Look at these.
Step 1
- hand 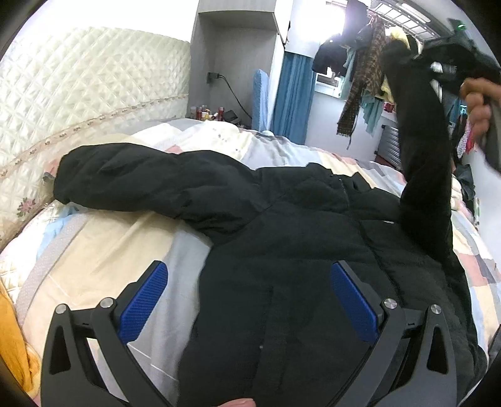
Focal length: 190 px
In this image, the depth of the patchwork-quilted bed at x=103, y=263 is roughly 214 mm.
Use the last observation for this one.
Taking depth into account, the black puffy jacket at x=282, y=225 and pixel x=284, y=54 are 2013 mm apart.
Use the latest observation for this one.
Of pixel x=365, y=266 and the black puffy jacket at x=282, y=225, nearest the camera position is pixel x=365, y=266.
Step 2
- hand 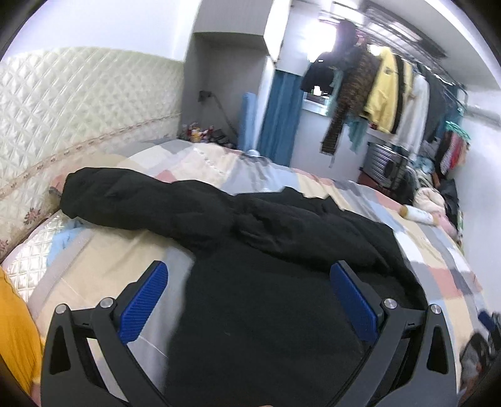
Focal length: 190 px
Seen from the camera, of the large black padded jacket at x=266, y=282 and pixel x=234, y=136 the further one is pixel x=234, y=136.
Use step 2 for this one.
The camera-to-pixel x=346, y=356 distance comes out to 183 mm.
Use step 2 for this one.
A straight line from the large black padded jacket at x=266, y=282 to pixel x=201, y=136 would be 1150 mm long.
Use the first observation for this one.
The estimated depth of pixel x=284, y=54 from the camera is 1505 mm.
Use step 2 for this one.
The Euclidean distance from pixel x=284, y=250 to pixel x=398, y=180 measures 2028 mm.
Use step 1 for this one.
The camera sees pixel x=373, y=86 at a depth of 845 mm.
